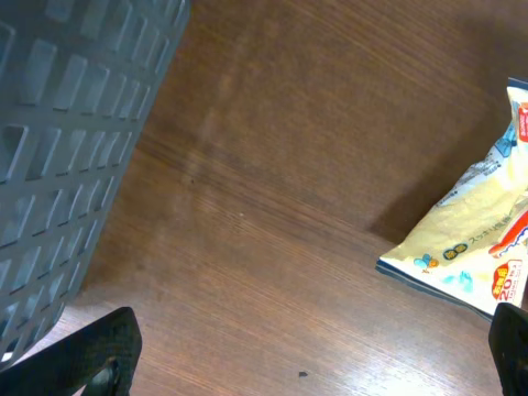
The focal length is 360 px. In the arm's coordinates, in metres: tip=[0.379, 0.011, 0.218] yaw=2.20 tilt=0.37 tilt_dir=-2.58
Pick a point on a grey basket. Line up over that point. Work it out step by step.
Grey basket: pixel (68, 56)
Where the gripper would land: (309, 214)
Offset right in the image: about -0.109 m
Offset up in the image: about 0.090 m
Image right, in the arm's axes = (cos(yaw), sin(yaw)) = (cos(2.20), sin(2.20)) = (-0.589, 0.808)
Image up, in the arm's axes = (-sin(yaw), cos(yaw)) = (-0.808, -0.589)
Move = offset right * image right + offset up * image up = -0.109 * (-0.589, 0.808) + 0.090 * (-0.808, -0.589) = (-0.009, -0.141) m
New position = tip + move = (0.379, 0.011) + (-0.009, -0.141) = (0.370, -0.130) m
Distance to move = sqrt((-0.009)^2 + (-0.141)^2) = 0.141 m
Lined up already (within 0.02 m)? 0.141 >= 0.02, so no
